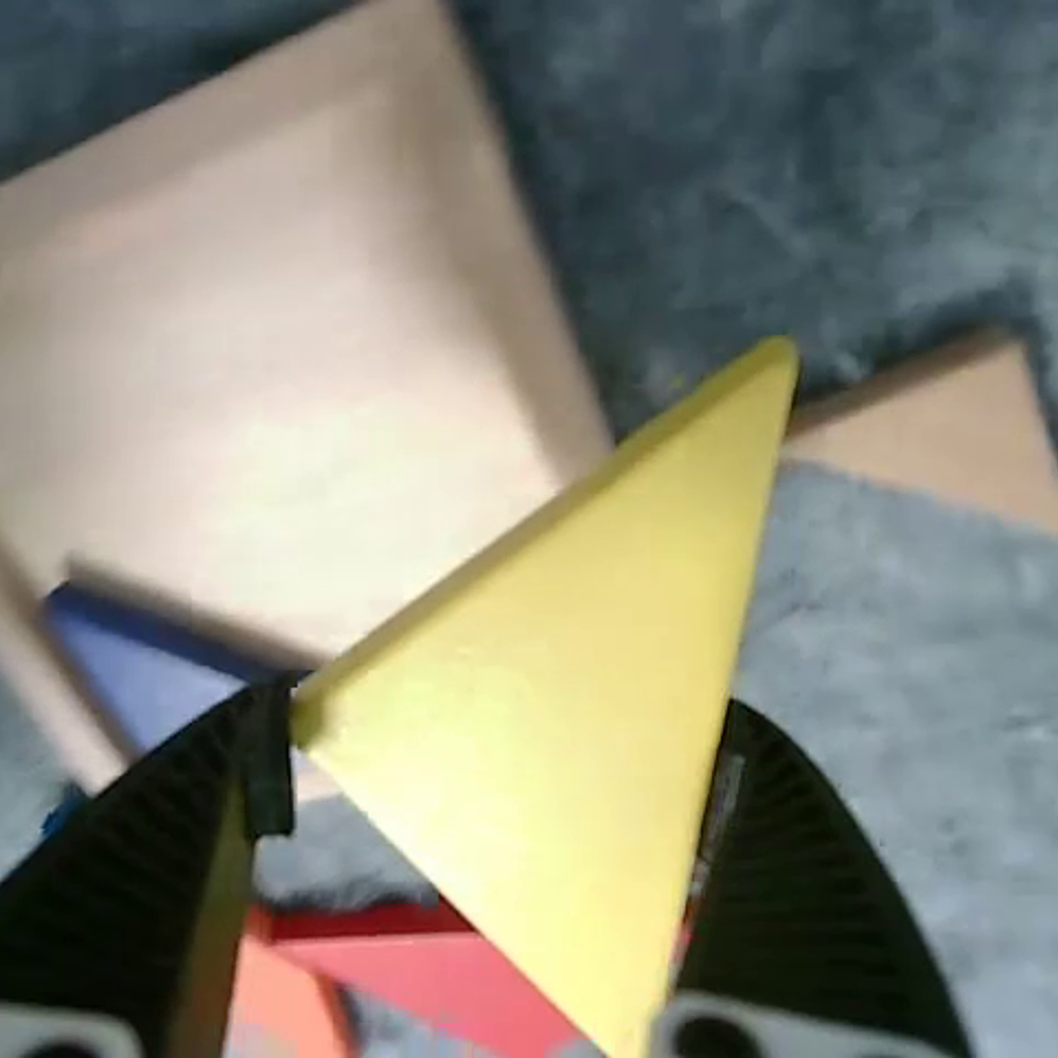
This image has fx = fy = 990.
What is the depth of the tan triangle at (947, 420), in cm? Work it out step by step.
Physical size ~ 2.3 cm
Edge pixels: (927, 492), (971, 335)
Size in the image = sqrt((971 - 927)**2 + (492 - 335)**2) = 163 px
Depth = focal length * physical size / size in the image = 990 * 2.3 / 163 = 14.0 cm
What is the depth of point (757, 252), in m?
0.139
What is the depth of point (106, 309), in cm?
15.6
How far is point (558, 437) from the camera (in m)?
0.150
